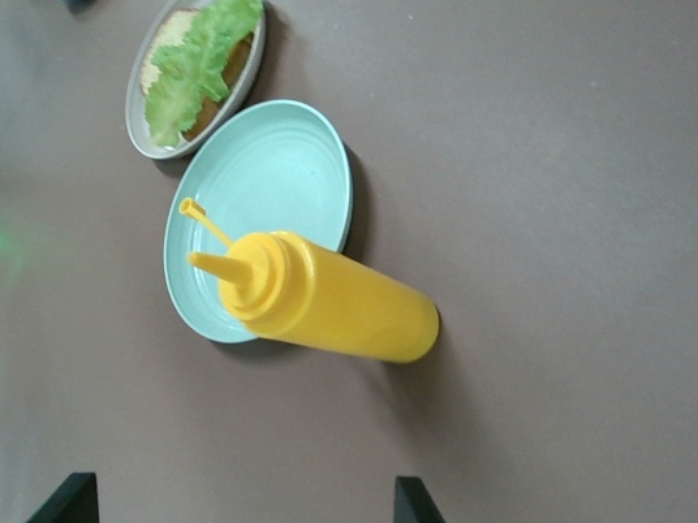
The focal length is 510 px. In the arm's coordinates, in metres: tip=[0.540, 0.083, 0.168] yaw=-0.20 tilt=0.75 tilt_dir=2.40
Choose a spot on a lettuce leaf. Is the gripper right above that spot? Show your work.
Lettuce leaf: at (190, 67)
Going straight down, the gripper lands at: (444, 459)
Gap right in the picture ~ -0.193 m
Gap up in the picture ~ 0.342 m
Picture right, in the arm's axes = (cos(yaw), sin(yaw)) = (cos(-0.20), sin(-0.20)) = (0.980, -0.199)
Picture up, in the arm's axes = (-sin(yaw), cos(yaw)) = (0.199, 0.980)
Move = gap right * picture right + gap up * picture up = -0.193 * (0.980, -0.199) + 0.342 * (0.199, 0.980) = (-0.121, 0.374) m
New position = tip + move = (0.540, 0.083) + (-0.121, 0.374) = (0.419, 0.457) m
Length of the move = sqrt((-0.121)**2 + 0.374**2) = 0.393 m
Lined up (within 0.02 m)? 0.393 >= 0.02, so no
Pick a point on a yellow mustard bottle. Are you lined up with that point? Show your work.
Yellow mustard bottle: at (294, 292)
Going straight down, the gripper lands at: (444, 459)
Gap right in the picture ~ -0.001 m
Gap up in the picture ~ 0.071 m
Picture right, in the arm's axes = (cos(yaw), sin(yaw)) = (cos(-0.20), sin(-0.20)) = (0.980, -0.199)
Picture up, in the arm's axes = (-sin(yaw), cos(yaw)) = (0.199, 0.980)
Move = gap right * picture right + gap up * picture up = -0.001 * (0.980, -0.199) + 0.071 * (0.199, 0.980) = (0.013, 0.070) m
New position = tip + move = (0.540, 0.083) + (0.013, 0.070) = (0.553, 0.153) m
Length of the move = sqrt(0.013**2 + 0.070**2) = 0.071 m
Lined up (within 0.02 m)? 0.071 >= 0.02, so no
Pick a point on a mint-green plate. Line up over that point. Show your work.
Mint-green plate: at (271, 172)
Going straight down, the gripper lands at: (444, 459)
Gap right in the picture ~ -0.129 m
Gap up in the picture ~ 0.227 m
Picture right, in the arm's axes = (cos(yaw), sin(yaw)) = (cos(-0.20), sin(-0.20)) = (0.980, -0.199)
Picture up, in the arm's axes = (-sin(yaw), cos(yaw)) = (0.199, 0.980)
Move = gap right * picture right + gap up * picture up = -0.129 * (0.980, -0.199) + 0.227 * (0.199, 0.980) = (-0.081, 0.248) m
New position = tip + move = (0.540, 0.083) + (-0.081, 0.248) = (0.459, 0.331) m
Length of the move = sqrt((-0.081)**2 + 0.248**2) = 0.261 m
Already lined up (within 0.02 m)? 0.261 >= 0.02, so no
